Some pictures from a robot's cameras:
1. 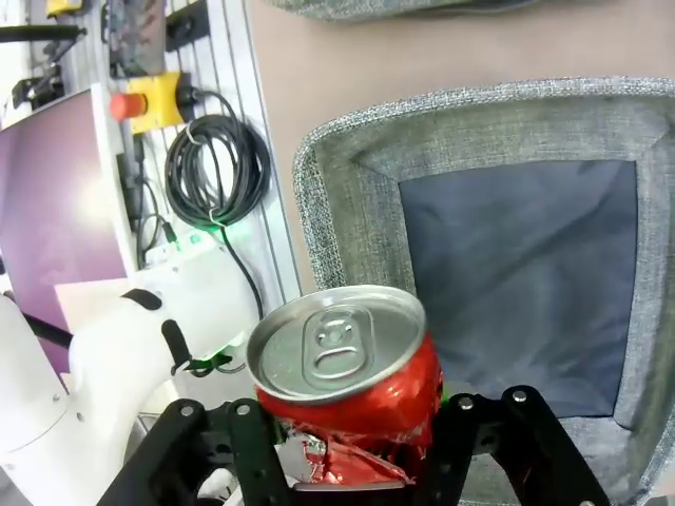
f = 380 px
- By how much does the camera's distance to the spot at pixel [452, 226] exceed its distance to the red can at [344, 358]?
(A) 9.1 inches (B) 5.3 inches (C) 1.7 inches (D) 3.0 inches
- (B)
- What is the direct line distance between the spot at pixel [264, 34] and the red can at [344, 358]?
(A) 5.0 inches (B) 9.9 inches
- (B)
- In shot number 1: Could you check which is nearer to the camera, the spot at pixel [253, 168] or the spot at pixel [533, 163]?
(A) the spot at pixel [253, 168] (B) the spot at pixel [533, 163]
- (B)
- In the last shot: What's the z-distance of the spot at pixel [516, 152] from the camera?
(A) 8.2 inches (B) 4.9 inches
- (A)
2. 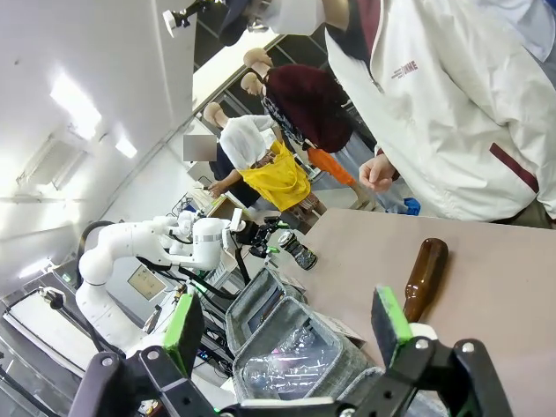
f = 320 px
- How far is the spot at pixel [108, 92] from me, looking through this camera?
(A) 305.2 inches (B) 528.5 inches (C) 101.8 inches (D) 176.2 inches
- (C)
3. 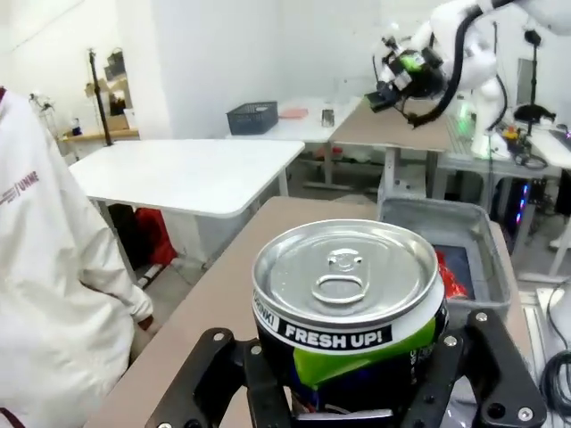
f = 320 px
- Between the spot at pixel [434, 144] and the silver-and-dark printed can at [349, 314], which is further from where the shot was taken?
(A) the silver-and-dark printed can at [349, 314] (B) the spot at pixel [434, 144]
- (B)
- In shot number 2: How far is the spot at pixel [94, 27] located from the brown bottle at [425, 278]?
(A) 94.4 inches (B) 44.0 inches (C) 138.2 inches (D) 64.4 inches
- (A)
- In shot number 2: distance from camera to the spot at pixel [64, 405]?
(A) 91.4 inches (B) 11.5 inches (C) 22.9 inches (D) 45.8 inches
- (A)
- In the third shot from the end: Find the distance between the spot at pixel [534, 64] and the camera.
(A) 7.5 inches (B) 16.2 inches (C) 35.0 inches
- (A)
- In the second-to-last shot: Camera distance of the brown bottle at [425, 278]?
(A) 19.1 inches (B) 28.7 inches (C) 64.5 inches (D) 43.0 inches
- (A)
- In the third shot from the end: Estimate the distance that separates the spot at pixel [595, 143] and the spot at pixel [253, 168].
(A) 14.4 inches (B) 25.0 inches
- (A)
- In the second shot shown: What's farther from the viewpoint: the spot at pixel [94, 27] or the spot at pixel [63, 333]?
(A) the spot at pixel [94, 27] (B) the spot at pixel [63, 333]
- (B)
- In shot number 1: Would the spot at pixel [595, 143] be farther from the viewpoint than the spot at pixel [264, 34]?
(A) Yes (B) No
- (B)
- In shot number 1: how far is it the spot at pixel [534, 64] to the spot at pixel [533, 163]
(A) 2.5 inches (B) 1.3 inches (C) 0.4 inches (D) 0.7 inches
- (A)
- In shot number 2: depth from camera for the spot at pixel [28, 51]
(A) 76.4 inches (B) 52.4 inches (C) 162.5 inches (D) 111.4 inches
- (B)
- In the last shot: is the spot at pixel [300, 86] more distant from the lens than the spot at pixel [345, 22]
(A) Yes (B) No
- (A)
